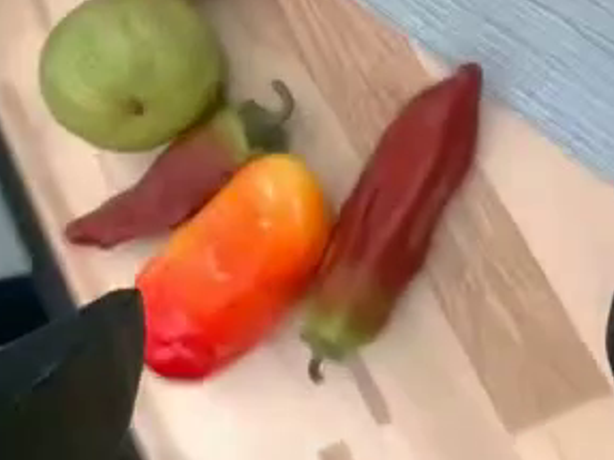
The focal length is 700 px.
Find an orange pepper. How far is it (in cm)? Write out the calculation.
Pixel: (232, 264)
Edges: (186, 222), (280, 319)
Apparent size = sqrt((280 - 186)^2 + (319 - 222)^2) = 135 px
Real size ≈ 5.8 cm
Distance from the camera = focal length * real size / apparent size = 700 * 5.8 / 135 = 30.1 cm
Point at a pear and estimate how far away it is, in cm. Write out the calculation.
Pixel: (129, 65)
Edges: (70, 132), (197, 11)
Apparent size = sqrt((197 - 70)^2 + (132 - 11)^2) = 175 px
Real size ≈ 8.1 cm
Distance from the camera = focal length * real size / apparent size = 700 * 8.1 / 175 = 32.4 cm
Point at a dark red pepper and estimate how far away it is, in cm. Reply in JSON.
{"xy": [396, 206], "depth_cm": 27.7}
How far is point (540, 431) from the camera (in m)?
0.275
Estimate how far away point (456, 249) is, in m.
0.290
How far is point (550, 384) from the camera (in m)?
0.273
